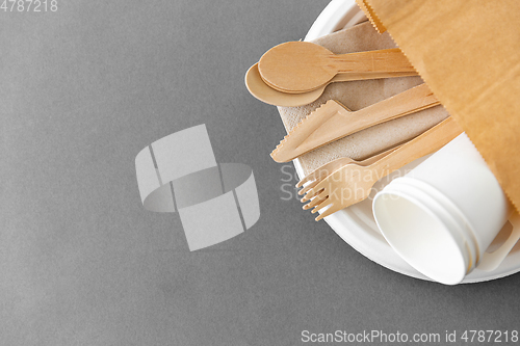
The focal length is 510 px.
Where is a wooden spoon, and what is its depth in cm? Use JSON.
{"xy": [304, 97], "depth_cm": 33.8}
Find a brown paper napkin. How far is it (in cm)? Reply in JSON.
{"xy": [360, 101], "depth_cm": 34.5}
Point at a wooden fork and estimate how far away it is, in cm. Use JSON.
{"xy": [366, 176], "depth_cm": 32.7}
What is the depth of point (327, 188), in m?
0.333
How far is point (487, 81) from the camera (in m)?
0.301
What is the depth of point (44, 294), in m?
0.480
